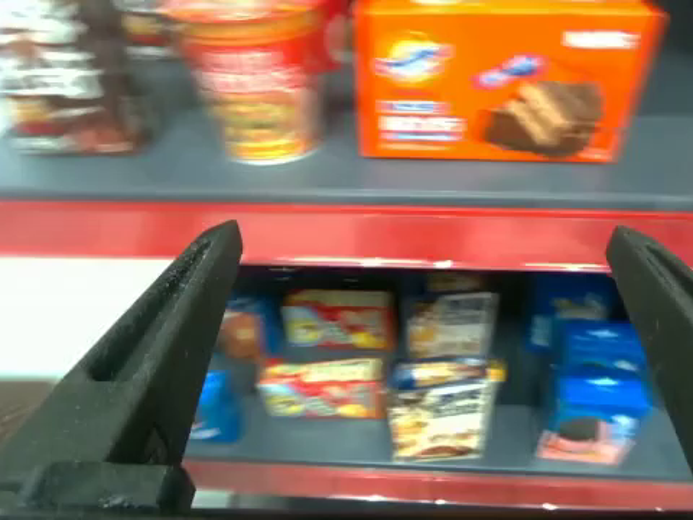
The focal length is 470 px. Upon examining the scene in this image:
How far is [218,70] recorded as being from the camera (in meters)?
0.302

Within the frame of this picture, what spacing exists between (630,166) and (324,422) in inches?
18.71

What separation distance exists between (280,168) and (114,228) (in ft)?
0.395

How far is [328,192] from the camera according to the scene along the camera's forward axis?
32.1 centimetres

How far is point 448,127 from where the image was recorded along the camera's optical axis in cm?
32.3

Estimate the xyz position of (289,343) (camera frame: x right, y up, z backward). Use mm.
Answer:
(-80, -121, -705)

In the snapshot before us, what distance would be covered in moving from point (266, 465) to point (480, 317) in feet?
1.078

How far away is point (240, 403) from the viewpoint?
0.655 metres

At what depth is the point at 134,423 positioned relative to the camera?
0.254 ft

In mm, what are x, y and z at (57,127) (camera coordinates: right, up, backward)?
(-206, 95, -361)

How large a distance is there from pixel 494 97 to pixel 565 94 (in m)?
0.045

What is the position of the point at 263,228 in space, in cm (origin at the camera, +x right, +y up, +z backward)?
(-5.4, 2.1, -32.5)

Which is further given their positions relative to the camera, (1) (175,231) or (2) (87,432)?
(1) (175,231)

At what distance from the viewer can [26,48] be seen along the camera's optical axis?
31.9 centimetres

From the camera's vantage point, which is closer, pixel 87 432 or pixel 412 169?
pixel 87 432

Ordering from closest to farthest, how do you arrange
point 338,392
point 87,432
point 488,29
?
1. point 87,432
2. point 488,29
3. point 338,392

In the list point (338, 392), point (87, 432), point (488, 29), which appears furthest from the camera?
point (338, 392)

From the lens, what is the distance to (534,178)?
318 millimetres

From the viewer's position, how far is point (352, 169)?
1.109 feet

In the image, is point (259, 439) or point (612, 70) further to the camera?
point (259, 439)

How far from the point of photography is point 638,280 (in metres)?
0.104

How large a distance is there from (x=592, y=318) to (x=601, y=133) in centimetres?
33.7

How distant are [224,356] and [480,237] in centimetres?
49.9
